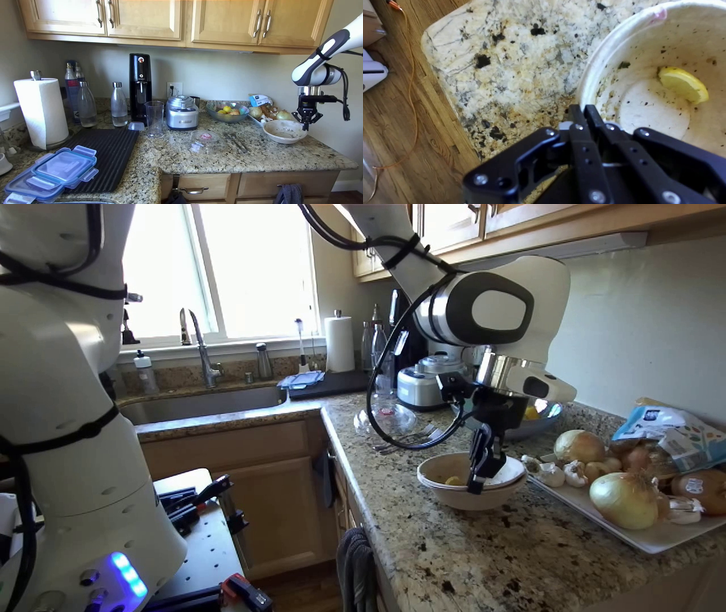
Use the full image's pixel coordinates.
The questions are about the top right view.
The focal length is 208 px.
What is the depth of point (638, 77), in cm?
21.8
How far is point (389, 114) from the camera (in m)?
1.35
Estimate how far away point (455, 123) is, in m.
1.30
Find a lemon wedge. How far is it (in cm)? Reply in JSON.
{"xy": [683, 84], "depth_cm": 20.4}
